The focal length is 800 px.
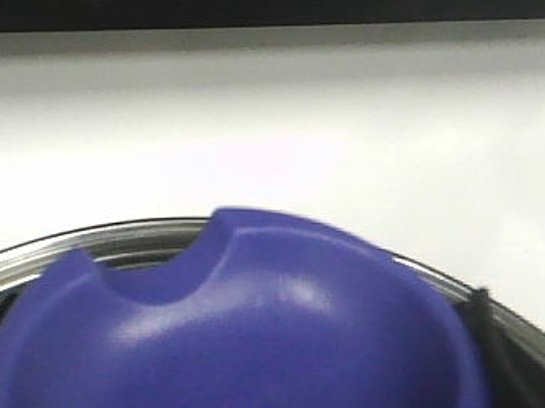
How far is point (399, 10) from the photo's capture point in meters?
0.368

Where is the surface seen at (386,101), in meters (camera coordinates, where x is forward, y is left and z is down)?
(0.457, -0.065, -0.059)

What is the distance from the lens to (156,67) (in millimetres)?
405

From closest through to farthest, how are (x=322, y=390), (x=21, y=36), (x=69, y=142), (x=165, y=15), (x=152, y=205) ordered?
(x=322, y=390) < (x=165, y=15) < (x=21, y=36) < (x=69, y=142) < (x=152, y=205)

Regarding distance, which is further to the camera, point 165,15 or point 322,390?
point 165,15

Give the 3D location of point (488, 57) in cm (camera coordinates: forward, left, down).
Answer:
(46.8, -12.6, -8.6)

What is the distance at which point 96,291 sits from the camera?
98 millimetres

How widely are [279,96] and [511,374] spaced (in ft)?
1.154

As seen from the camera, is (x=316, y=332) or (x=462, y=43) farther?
(x=462, y=43)

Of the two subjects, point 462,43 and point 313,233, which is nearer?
point 313,233

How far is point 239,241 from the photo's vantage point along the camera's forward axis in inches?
4.09

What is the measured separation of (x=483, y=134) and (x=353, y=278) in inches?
15.94

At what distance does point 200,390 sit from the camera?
0.096 m

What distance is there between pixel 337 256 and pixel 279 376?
17 mm

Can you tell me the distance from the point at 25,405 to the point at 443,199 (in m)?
0.429

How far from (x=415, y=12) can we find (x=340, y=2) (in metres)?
0.040

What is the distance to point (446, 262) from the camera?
0.516 meters

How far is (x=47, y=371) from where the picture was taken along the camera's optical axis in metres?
0.092

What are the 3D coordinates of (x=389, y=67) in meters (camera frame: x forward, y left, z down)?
(0.449, -0.066, -0.077)

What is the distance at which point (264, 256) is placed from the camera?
10.4 cm

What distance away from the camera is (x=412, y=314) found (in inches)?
3.95

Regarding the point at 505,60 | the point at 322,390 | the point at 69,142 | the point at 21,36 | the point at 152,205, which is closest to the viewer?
the point at 322,390
